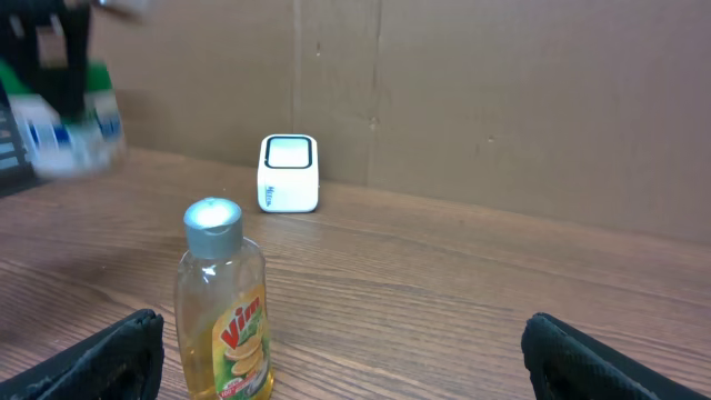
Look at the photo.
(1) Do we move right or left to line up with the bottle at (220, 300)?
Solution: left
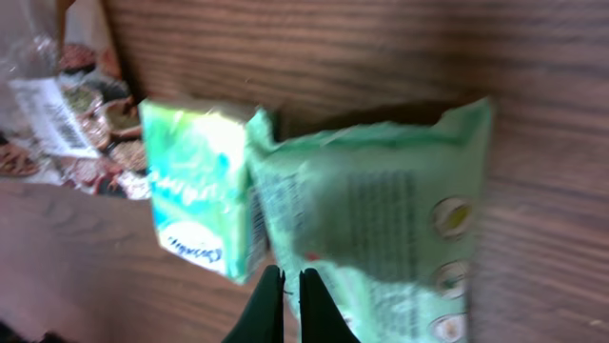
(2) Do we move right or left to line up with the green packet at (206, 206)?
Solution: left
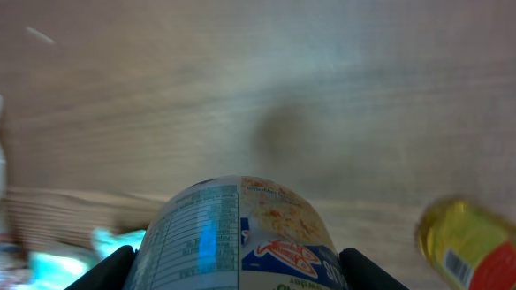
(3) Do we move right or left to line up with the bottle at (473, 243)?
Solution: right
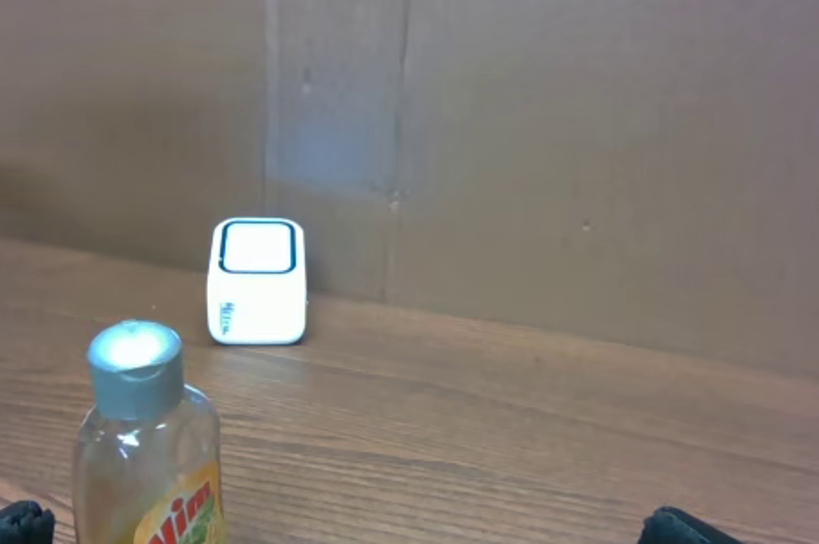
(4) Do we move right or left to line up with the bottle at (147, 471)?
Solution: left
